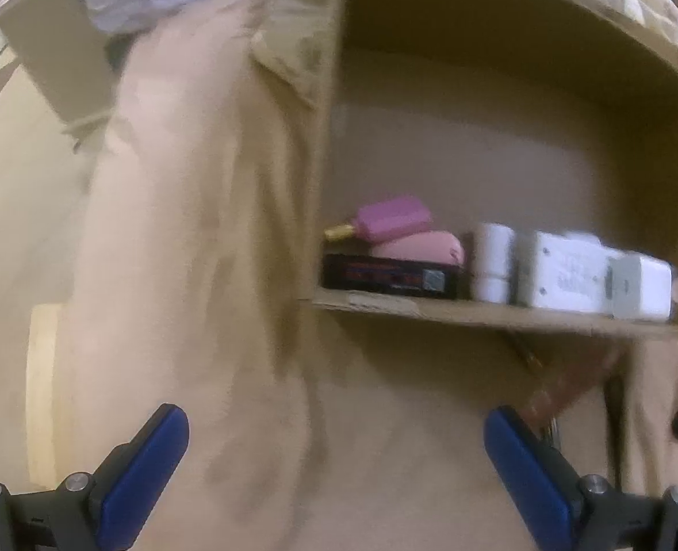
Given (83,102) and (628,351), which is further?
(83,102)

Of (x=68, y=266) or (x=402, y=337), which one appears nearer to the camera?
(x=402, y=337)

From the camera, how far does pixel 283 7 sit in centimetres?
25.8

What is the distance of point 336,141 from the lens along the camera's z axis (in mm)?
217

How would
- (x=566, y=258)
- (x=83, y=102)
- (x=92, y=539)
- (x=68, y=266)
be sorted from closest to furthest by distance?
1. (x=92, y=539)
2. (x=566, y=258)
3. (x=83, y=102)
4. (x=68, y=266)

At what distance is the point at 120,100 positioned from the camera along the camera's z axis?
0.27 m

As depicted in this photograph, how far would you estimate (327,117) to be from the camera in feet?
0.39

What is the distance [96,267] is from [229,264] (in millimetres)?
104

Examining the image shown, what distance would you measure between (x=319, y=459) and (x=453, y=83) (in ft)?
0.86

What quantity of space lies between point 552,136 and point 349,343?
0.22 meters

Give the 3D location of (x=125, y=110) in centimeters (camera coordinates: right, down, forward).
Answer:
(-19.6, -15.7, 26.1)

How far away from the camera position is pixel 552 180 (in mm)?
223

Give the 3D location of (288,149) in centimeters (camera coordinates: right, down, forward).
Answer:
(-3.5, -9.0, 24.0)

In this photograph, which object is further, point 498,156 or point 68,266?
point 68,266

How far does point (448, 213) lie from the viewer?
21.9 centimetres

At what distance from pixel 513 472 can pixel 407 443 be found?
0.11 meters

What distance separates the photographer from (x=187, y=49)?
0.953 ft

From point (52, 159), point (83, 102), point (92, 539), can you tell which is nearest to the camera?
point (92, 539)

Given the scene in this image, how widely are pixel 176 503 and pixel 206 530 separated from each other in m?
0.02

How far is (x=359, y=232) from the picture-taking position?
203 millimetres

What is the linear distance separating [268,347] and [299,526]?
4.11 inches

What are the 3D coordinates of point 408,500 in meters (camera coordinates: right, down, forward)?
(0.039, 0.125, 0.167)

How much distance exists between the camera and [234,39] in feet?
0.97
